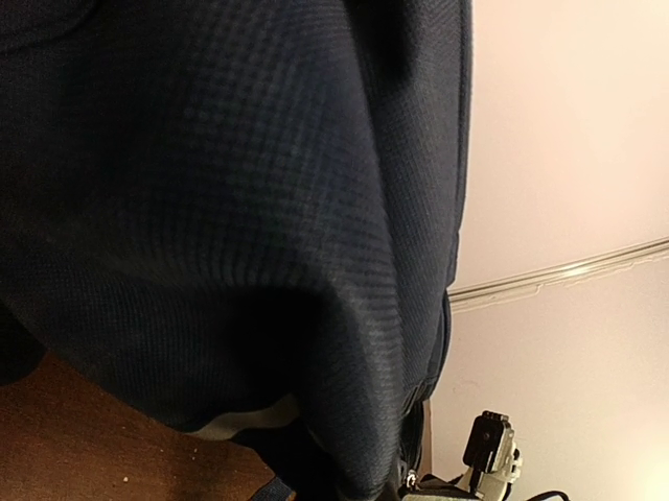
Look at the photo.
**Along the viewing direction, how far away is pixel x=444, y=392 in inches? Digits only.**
35.1

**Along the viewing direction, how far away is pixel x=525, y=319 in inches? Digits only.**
35.5

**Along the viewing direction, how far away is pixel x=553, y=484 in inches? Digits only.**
24.2

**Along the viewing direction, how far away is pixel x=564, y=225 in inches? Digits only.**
30.4

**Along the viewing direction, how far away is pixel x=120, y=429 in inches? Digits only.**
6.1

